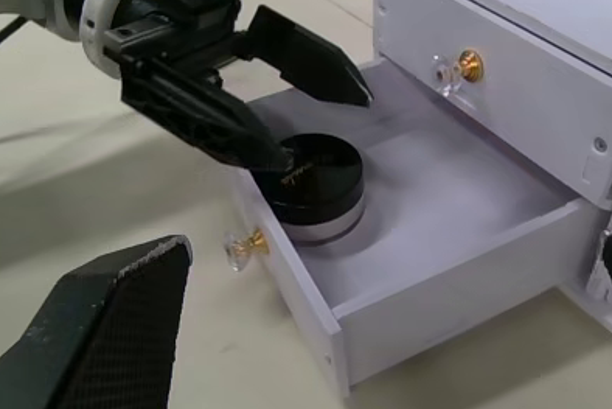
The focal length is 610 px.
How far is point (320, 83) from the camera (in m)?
0.298
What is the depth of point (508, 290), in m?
0.247
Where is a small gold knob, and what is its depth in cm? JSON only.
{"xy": [241, 249], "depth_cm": 26.3}
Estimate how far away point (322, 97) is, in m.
0.302
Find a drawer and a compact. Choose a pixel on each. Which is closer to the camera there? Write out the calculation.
Drawer: at (558, 109), depth: about 22.5 cm
Compact: at (317, 199), depth: about 27.1 cm
Comparison: 22.5 < 27.1
Closer: drawer
